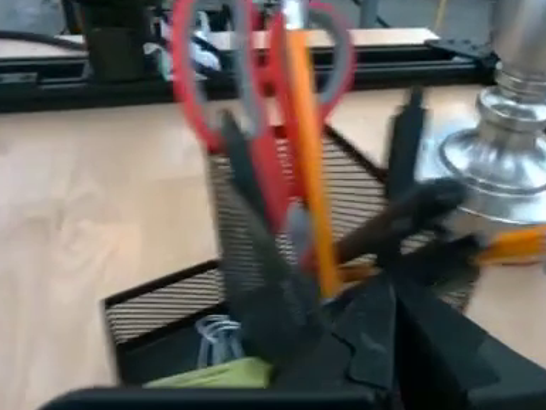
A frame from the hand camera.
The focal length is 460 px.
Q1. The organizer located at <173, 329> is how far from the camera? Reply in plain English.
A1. The estimated depth of the organizer located at <173, 329> from the camera is 0.230 m.

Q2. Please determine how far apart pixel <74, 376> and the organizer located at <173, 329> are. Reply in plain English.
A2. Taking depth into account, pixel <74, 376> and the organizer located at <173, 329> are 0.046 m apart.

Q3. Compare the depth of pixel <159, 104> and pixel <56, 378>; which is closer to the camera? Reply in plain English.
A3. Looking at pixel <159, 104> and pixel <56, 378>, what sits nearer the lens is pixel <56, 378>.

